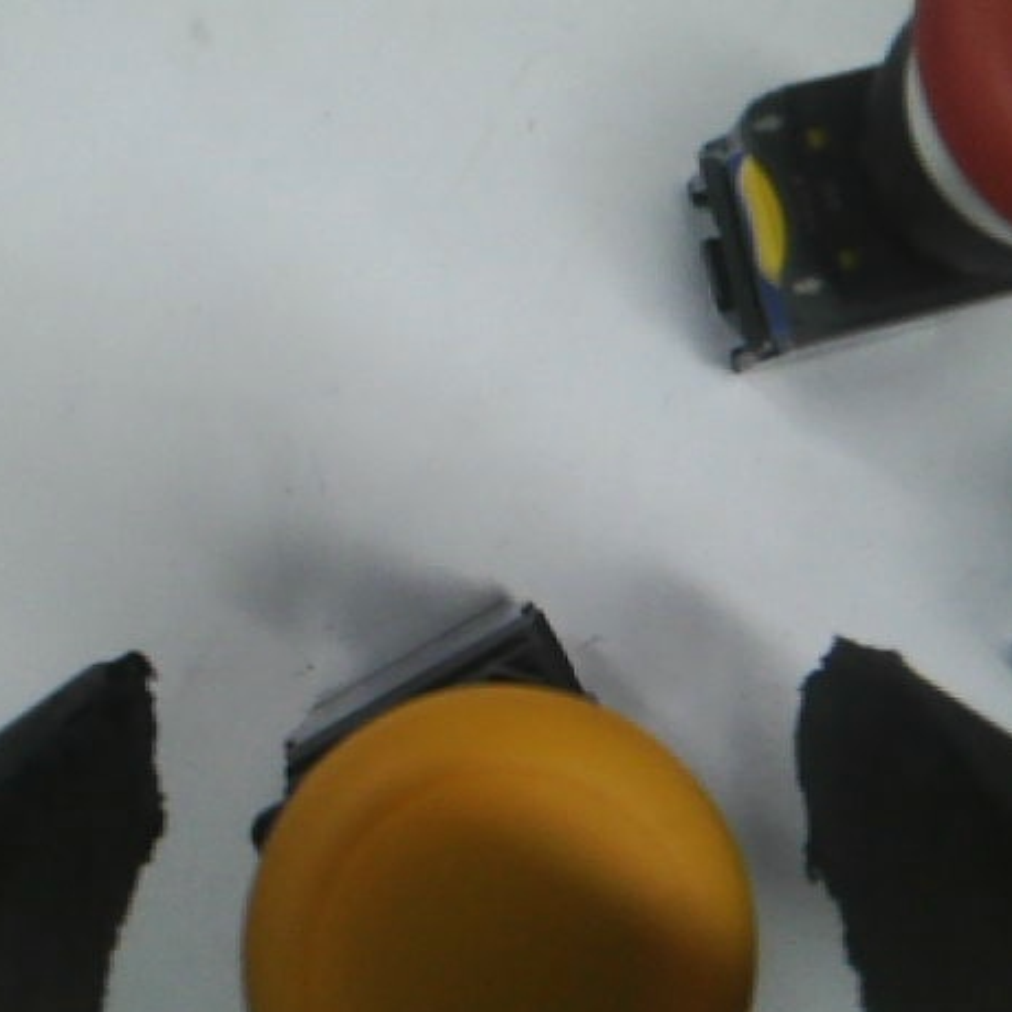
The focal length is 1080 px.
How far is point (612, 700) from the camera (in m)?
0.155
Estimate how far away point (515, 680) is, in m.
0.128
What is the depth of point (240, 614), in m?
0.151
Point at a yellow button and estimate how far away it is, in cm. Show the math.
Position in the image: (502, 883)
Edges: (258, 869), (746, 869)
Size in pixels = 746 - 258 = 488 px
Real size: about 3.6 cm
Distance = focal length * real size / size in pixels = 1080 * 3.6 / 488 = 8.0 cm
